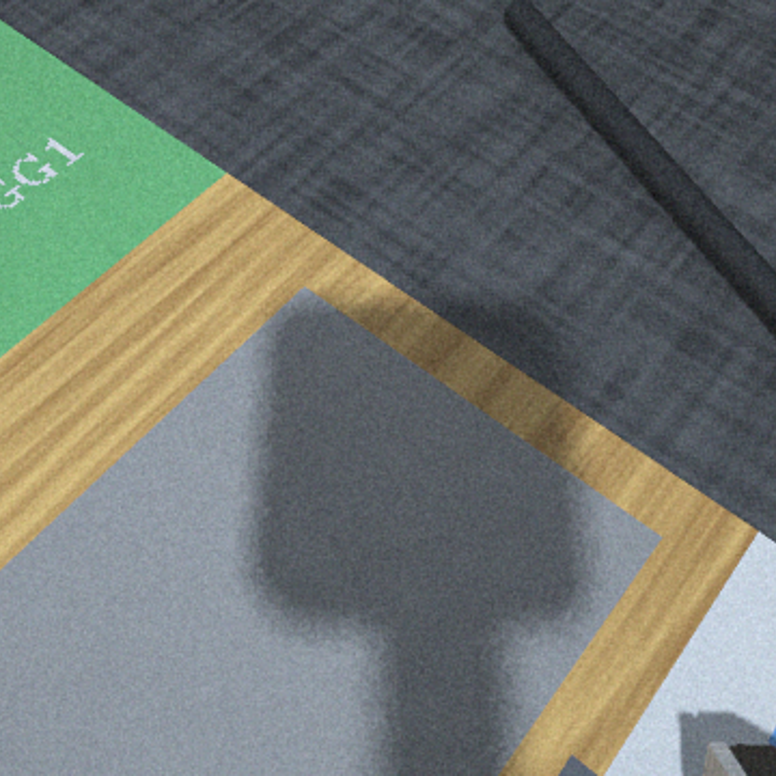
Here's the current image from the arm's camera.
Does the point at (613, 723) appear on the left or right relative to the tool tip?
1. left 2. right
2
How big is the sideways gap from the hand to the point at (555, 447), and which way?
1. 34 millimeters to the left 2. 34 millimeters to the right
2
In this image, is the point at (619, 343) less than 50 millimeters from the tips of the fingers?
1. Yes 2. No
2
Is the point at (555, 447) higher or lower than the gripper's aim point in the wrist camera, and by what distance?
1. 24 millimeters up 2. 24 millimeters down
1
Please estimate how far the point at (555, 447) lies ahead of the gripper tips along its pointing axis.
1. 71 millimeters 2. 36 millimeters 3. 19 millimeters 4. 10 millimeters
2
Distance the end effector must still advance to draw level with the point at (613, 723)? (in millimeters)
10 millimeters.
